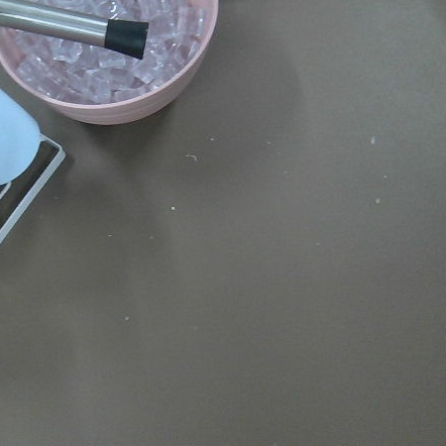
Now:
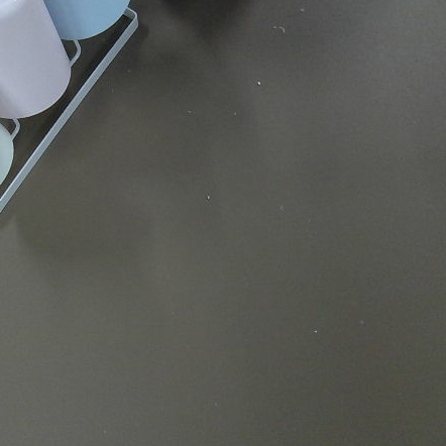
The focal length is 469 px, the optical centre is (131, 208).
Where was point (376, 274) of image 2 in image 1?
[282, 396]
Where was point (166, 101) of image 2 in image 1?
[89, 226]
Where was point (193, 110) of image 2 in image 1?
[113, 234]
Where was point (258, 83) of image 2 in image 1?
[172, 207]
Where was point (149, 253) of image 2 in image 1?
[69, 375]
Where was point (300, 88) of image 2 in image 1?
[210, 212]
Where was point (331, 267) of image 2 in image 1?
[239, 389]
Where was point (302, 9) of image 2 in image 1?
[212, 138]
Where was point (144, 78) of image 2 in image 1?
[70, 204]
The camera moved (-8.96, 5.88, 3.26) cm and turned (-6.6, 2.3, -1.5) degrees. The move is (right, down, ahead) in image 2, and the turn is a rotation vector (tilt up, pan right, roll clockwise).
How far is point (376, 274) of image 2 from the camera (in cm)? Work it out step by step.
Same point in image 1: (282, 396)
Lens distortion: small
Without the rotation = (282, 396) rotated by (6.6, -2.3, 1.5) degrees = (252, 337)
Disparity in x = 252 - 376 = -124 px
Pixels from centre = 252 - 131 = 121 px
Depth = (focal length · move right - pixels from centre · move ahead) / disparity = (469 · (-8.96) - 121 · 3.26) / (-124) = (-4202.24 - 394.46) / (-124) = -4596.7 / (-124) = 37.1 cm
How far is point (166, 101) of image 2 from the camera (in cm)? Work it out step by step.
Same point in image 1: (89, 226)
Lens distortion: small
Without the rotation = (89, 226) rotated by (6.6, -2.3, 1.5) degrees = (70, 170)
Disparity in x = 70 - 166 = -96 px
Pixels from centre = 70 - 131 = -61 px
Depth = (focal length · move right - pixels from centre · move ahead) / disparity = (469 · (-8.96) - (-61) · 3.26) / (-96) = (-4202.24 - (-198.86)) / (-96) = -4003.38 / (-96) = 41.7 cm
